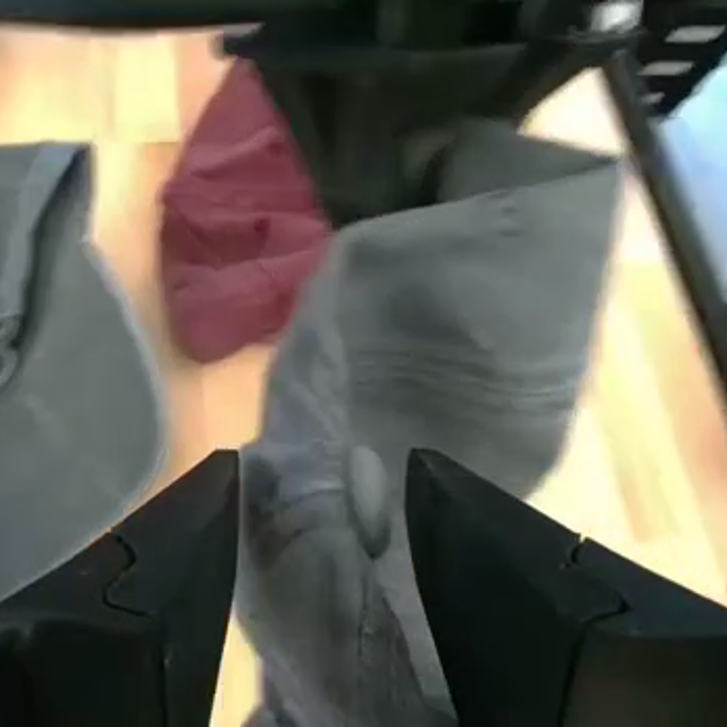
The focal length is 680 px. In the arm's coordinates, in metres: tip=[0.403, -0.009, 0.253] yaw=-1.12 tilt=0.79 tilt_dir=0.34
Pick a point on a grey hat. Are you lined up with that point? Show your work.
Grey hat: pixel (431, 358)
Spot straight below the gripper: (228, 609)
Error right in the image: about 0.026 m
Error up in the image: about 0.029 m
Image right, in the arm's axes = (cos(yaw), sin(yaw)) = (cos(-1.12), sin(-1.12)) = (0.436, -0.900)
Image up, in the arm's axes = (-sin(yaw), cos(yaw)) = (0.900, 0.436)
Move = error right * image right + error up * image up = 0.026 * (0.436, -0.900) + 0.029 * (0.900, 0.436) = (0.037, -0.011) m
Target = tip + move = (0.403, -0.009) + (0.037, -0.011) = (0.440, -0.020) m
Length of the move = sqrt(0.037^2 + (-0.011)^2) = 0.039 m
Lined up (within 0.02 m)? 0.039 >= 0.02, so no
